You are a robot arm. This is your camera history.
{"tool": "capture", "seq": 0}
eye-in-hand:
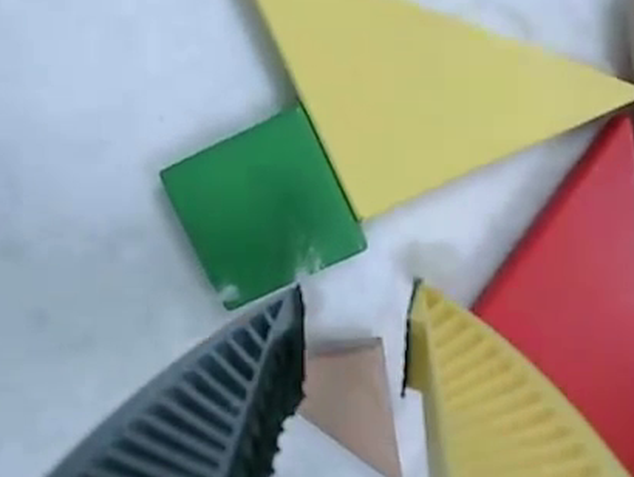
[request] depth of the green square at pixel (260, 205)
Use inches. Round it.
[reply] 6 inches
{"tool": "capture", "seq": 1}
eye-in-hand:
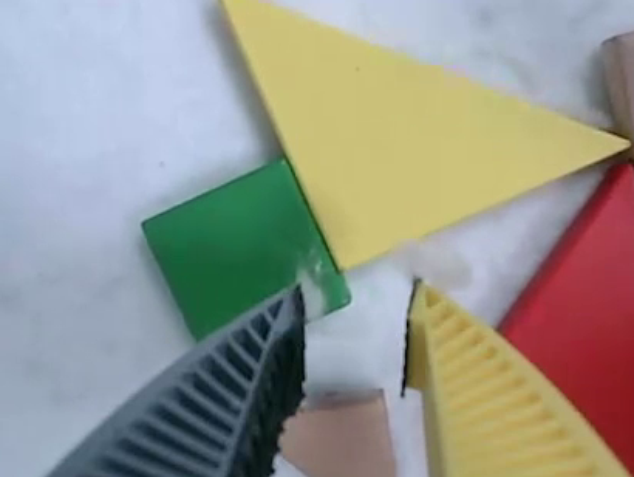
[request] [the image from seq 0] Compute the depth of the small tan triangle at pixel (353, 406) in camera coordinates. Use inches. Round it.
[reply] 7 inches
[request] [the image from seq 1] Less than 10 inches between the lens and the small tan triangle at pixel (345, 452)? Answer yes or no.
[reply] Yes
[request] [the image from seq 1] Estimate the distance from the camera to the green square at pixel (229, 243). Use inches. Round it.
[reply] 6 inches
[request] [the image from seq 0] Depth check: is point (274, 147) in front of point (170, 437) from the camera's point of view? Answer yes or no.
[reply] No
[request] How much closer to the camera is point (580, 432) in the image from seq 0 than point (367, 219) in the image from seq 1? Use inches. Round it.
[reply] 2 inches
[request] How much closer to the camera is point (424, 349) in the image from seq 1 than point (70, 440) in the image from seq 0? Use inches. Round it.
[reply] 2 inches
